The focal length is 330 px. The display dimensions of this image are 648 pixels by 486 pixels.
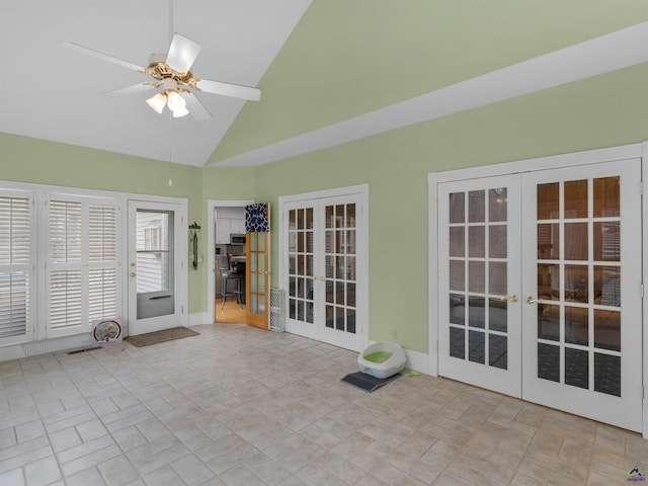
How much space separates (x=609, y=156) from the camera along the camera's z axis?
260 centimetres

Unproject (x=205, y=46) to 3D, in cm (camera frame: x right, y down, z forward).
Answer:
(-137, -228, 384)

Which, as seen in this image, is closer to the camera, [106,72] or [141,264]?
[106,72]

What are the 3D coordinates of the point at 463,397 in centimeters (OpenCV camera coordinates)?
(131, 145, 313)

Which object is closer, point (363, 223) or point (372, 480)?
point (372, 480)

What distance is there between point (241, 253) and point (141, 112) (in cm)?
464

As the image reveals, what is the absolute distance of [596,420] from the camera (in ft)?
8.79

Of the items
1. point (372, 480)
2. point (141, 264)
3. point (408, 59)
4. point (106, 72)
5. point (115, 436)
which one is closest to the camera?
point (372, 480)

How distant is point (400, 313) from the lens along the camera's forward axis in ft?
12.7

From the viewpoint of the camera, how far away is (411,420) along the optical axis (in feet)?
8.98

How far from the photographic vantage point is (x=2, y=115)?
3.88 meters

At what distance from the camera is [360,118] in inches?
140

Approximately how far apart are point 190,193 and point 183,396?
3618 millimetres

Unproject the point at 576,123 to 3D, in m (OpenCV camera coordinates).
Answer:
(2.08, -0.99, 2.74)

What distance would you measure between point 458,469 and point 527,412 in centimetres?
110

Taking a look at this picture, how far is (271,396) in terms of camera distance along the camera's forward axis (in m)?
3.15

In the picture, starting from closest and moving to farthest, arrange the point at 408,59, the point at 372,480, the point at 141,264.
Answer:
the point at 372,480
the point at 408,59
the point at 141,264

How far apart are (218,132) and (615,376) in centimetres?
544

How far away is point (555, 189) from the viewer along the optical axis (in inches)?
113

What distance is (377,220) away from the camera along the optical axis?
4.08 m

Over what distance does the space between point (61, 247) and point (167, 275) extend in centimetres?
152

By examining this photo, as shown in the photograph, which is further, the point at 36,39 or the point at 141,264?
the point at 141,264

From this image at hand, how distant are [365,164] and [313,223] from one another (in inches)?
46.0
